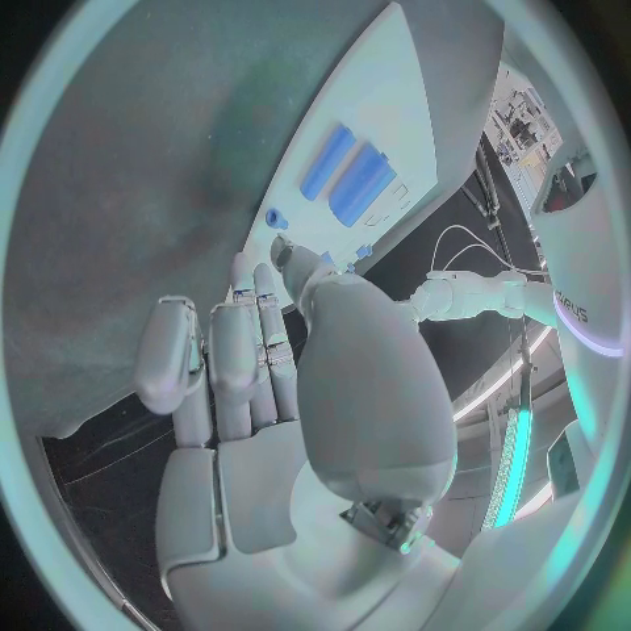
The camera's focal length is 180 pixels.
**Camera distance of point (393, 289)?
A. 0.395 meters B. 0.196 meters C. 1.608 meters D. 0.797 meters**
D. 0.797 meters

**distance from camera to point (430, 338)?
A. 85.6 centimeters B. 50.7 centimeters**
A. 85.6 centimeters

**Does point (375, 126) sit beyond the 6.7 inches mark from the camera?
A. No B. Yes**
A. No

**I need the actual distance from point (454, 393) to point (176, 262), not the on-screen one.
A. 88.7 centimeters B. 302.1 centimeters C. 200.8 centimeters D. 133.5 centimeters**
D. 133.5 centimeters

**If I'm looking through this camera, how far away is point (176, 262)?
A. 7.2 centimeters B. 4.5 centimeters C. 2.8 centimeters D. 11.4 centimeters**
D. 11.4 centimeters

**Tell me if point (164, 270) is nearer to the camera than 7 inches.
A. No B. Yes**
B. Yes

